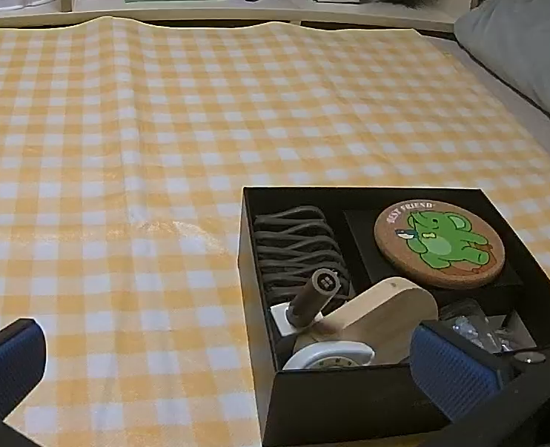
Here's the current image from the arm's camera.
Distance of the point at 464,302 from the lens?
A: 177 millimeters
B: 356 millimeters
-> B
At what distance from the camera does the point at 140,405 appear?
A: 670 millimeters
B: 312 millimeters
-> B
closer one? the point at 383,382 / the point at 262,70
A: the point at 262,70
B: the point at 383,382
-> B
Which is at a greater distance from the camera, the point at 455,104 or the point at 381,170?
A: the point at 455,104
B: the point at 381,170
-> A
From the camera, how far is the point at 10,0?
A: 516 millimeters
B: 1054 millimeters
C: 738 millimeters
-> C
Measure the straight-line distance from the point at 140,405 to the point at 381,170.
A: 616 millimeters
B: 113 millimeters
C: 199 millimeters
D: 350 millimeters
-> D
